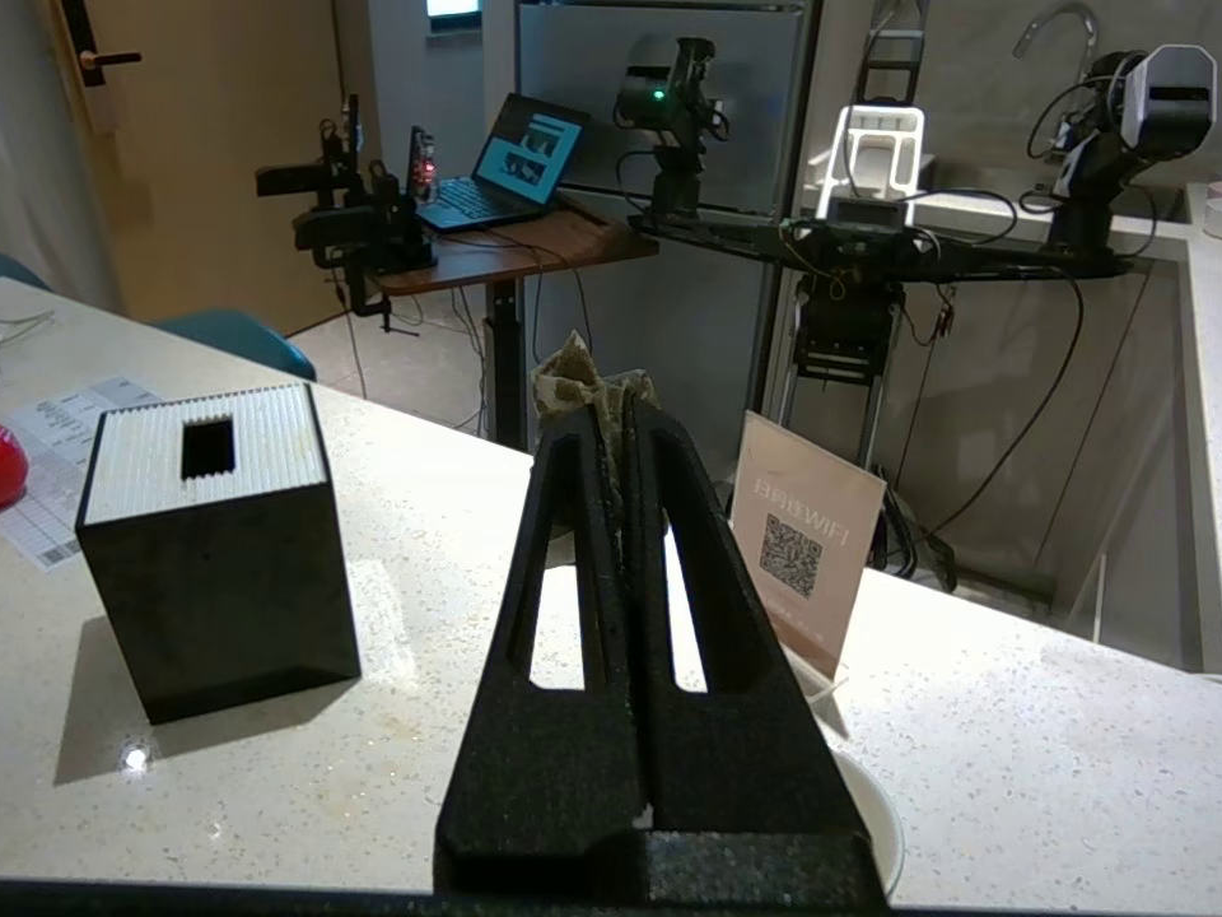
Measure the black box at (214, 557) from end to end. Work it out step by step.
Real size ≈ 19.8 cm
Endpoints: (180, 401), (247, 701)
Apparent size = √((247 − 180)² + (701 − 401)²) = 307 px
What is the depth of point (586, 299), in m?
1.792
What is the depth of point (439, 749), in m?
0.489
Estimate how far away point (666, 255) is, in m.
1.650
